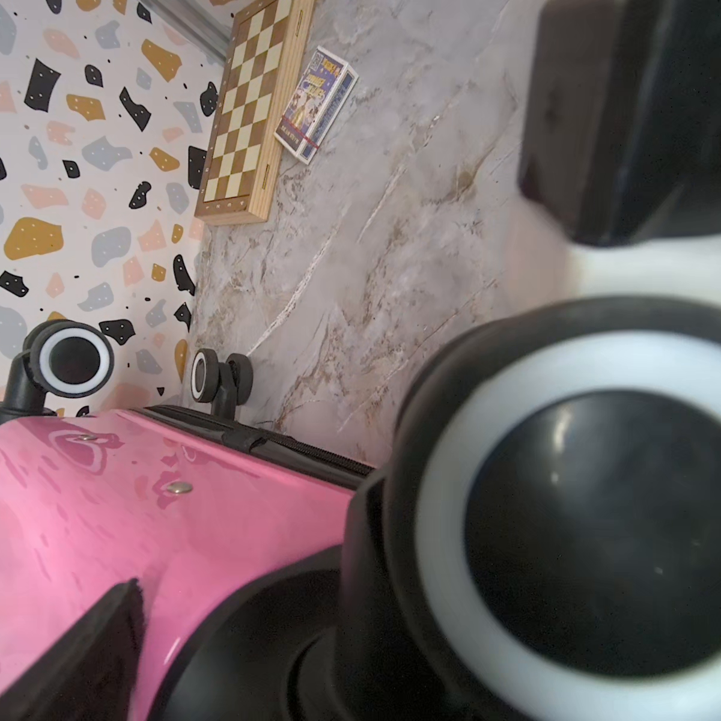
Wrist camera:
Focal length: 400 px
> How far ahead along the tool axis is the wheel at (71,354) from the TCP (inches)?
7.7 inches.
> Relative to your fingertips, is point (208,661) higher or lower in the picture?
Lower.
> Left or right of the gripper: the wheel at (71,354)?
Left.
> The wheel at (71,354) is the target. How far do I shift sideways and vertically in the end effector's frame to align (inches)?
Left: 6.9 inches, then down: 1.2 inches.
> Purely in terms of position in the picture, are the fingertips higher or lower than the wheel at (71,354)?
Lower.
